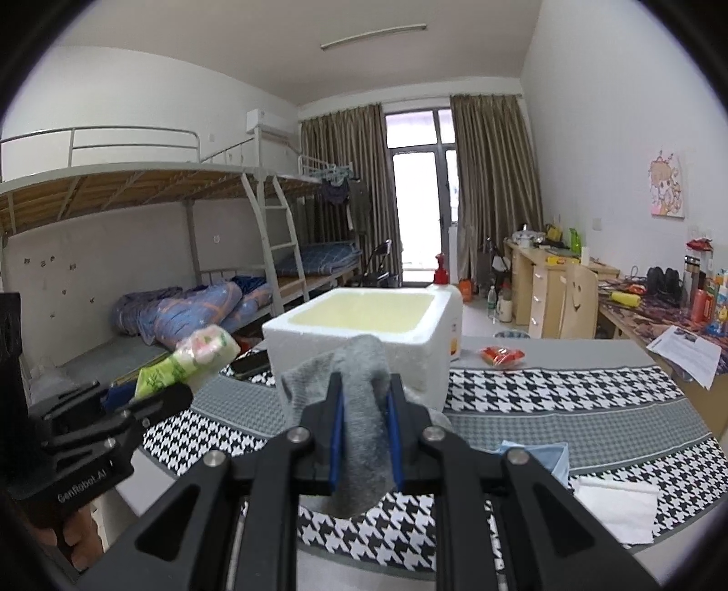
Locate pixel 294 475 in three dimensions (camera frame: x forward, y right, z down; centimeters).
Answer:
(6.5, -1.9, 4.5)

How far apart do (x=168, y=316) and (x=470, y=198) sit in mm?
3422

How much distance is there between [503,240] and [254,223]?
311.9cm

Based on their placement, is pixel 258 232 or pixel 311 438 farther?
pixel 258 232

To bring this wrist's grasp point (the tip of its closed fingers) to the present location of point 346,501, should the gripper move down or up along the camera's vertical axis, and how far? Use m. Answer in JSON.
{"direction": "down", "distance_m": 0.038}

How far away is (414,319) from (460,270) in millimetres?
3408

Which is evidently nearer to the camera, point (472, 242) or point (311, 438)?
point (311, 438)

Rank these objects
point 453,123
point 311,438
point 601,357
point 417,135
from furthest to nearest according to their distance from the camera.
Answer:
point 417,135 → point 453,123 → point 601,357 → point 311,438

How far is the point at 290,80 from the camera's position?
270.2cm

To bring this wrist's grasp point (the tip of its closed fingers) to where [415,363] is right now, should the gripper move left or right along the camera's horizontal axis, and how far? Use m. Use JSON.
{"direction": "right", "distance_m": 0.040}

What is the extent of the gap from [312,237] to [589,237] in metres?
3.625

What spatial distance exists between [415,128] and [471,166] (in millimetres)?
997

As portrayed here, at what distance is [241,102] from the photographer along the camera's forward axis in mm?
2512

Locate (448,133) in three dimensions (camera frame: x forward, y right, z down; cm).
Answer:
(316.5, 114.6, -242.4)

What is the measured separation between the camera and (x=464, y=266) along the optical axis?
3.465 metres

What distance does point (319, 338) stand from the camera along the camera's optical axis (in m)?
0.253

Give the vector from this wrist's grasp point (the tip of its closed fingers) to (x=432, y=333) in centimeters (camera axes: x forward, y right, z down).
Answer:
(10.6, 5.7, -1.7)

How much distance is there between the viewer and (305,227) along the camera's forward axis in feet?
13.342

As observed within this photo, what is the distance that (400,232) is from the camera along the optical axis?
150.95 inches

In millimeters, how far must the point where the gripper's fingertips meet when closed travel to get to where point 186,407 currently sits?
112

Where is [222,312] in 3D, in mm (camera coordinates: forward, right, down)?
(1455, -816, 15)

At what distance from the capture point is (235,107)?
96.28 inches

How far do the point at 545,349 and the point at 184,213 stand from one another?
112.72 inches

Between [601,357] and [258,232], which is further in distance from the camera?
[258,232]

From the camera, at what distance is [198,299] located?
4.631ft

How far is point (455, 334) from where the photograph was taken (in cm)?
47.8

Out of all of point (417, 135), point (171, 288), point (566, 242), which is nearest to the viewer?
point (171, 288)
